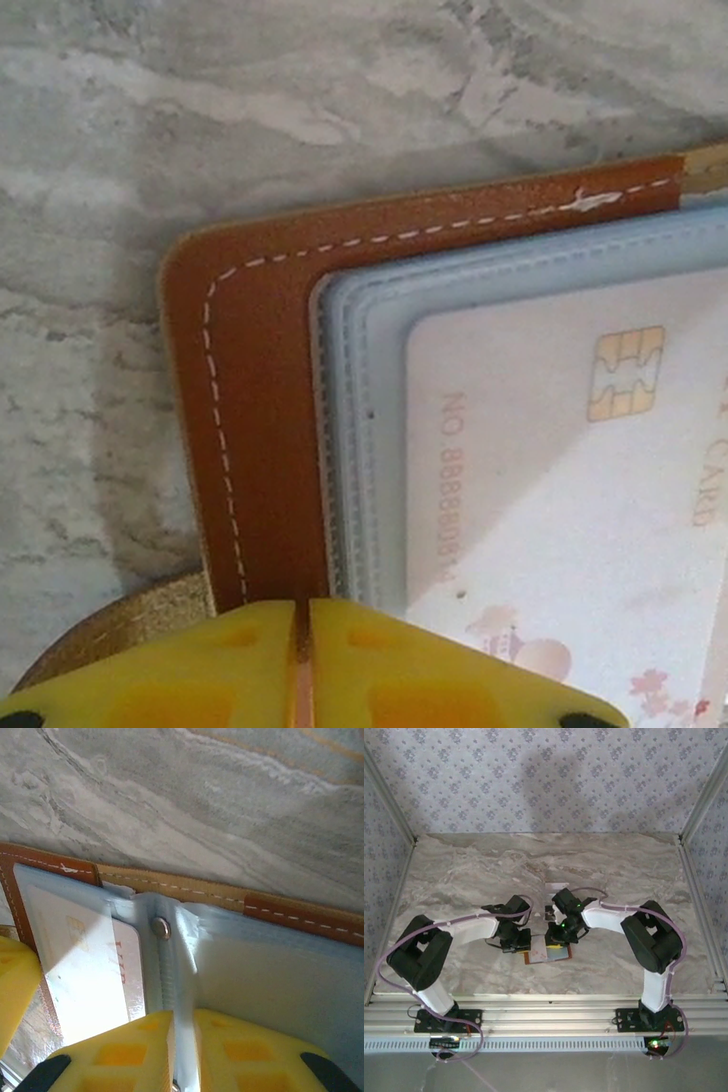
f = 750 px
camera-to-orange-brown leather bifold card holder seen at (246,418) distance - 7.8 centimeters
camera-nearest of pixel (593,709) and the pale VIP credit card seen at (588,475) - Pixel (593,709)
pixel (4,444) depth estimate - 7.3 centimeters
depth to pixel (553,576) - 9.9 centimeters
